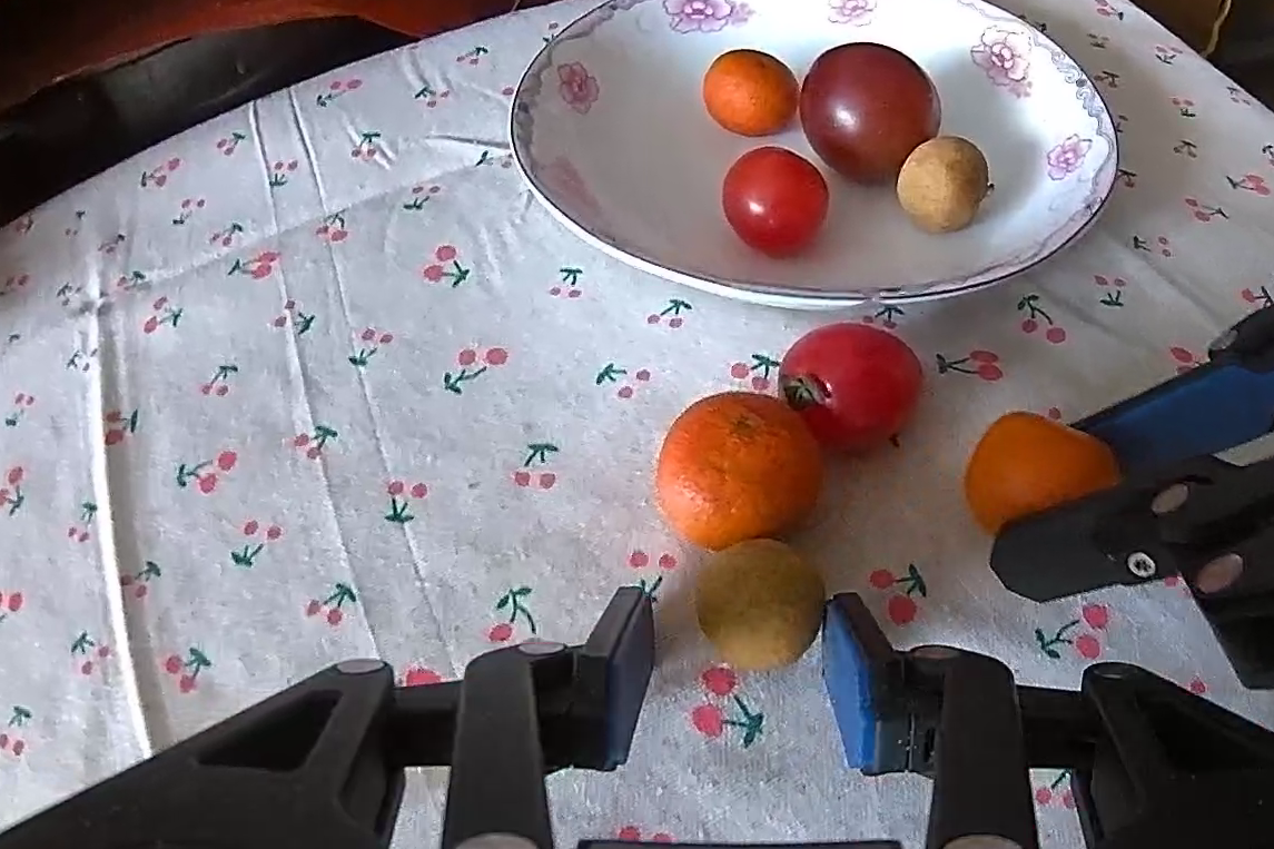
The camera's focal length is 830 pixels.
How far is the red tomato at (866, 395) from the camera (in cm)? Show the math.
Physical size ≈ 2.9 cm
Opposite edges: (813, 330), (897, 434)
Size in the image = √((897 - 813)² + (434 - 330)²) = 134 px
Distance from the camera = focal length · physical size / size in the image = 830 · 2.9 / 134 = 18.0 cm
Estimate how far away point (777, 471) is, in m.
0.164
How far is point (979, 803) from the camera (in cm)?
6.7
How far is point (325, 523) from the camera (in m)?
0.178
